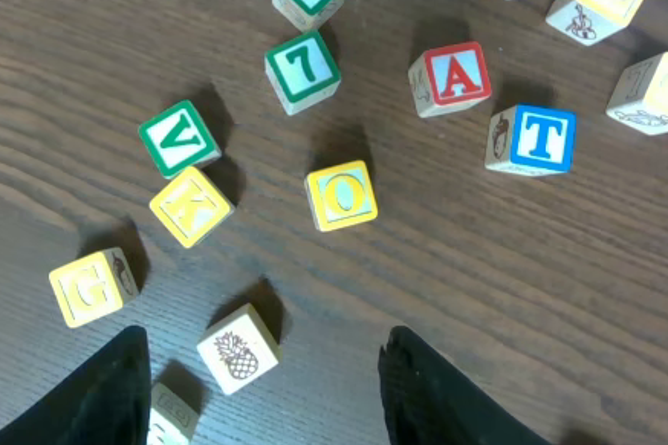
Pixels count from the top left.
1. Set the gripper width for the pineapple block @ <239, 352>: how wide is it? Measure in metres.
0.033 m.
2. How much distance lies between the pineapple block @ <239, 352> and the plain yellowish cube @ <94, 283>, point to point? Measure in metres.
0.079 m.
